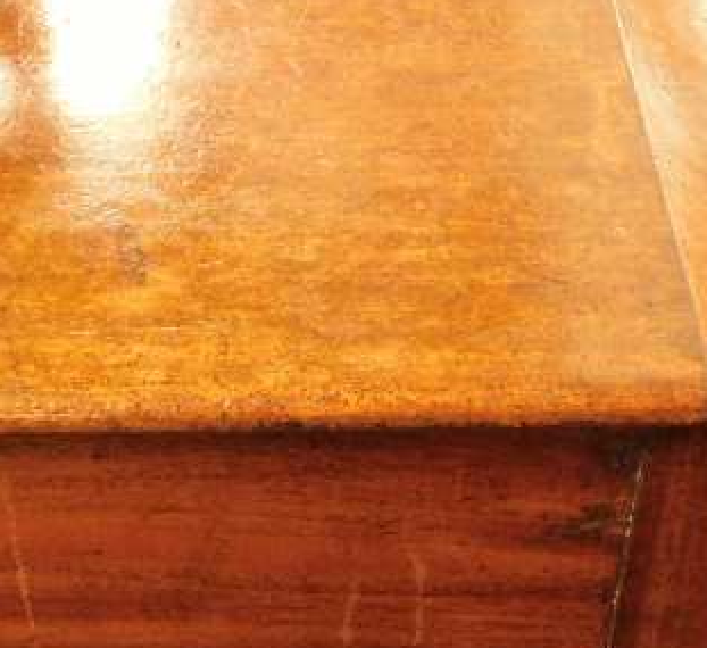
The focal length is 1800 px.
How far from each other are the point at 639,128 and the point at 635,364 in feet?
0.65

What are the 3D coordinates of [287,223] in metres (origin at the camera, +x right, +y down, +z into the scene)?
(-0.03, -0.05, 0.91)

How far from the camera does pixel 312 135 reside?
3.19ft

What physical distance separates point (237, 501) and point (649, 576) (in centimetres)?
21

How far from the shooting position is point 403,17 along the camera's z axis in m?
1.07

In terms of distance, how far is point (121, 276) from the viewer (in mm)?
867

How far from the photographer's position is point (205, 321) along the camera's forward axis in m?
0.84

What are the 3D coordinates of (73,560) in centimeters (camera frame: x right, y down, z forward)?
(-14, 12, 88)

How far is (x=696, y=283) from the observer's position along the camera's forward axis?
0.87m

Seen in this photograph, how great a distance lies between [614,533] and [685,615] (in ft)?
0.20

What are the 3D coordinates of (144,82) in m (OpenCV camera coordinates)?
(-0.12, -0.13, 1.01)

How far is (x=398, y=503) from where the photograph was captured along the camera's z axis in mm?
869

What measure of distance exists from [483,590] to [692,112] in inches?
11.2

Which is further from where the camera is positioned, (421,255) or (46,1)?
(46,1)

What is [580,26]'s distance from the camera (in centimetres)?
106

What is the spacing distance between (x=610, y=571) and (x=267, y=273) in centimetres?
23

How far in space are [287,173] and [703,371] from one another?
9.7 inches

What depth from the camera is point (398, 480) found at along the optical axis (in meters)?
0.86

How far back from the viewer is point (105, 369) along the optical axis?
81cm

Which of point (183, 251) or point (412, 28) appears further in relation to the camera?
point (412, 28)

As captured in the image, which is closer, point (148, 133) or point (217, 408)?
point (217, 408)
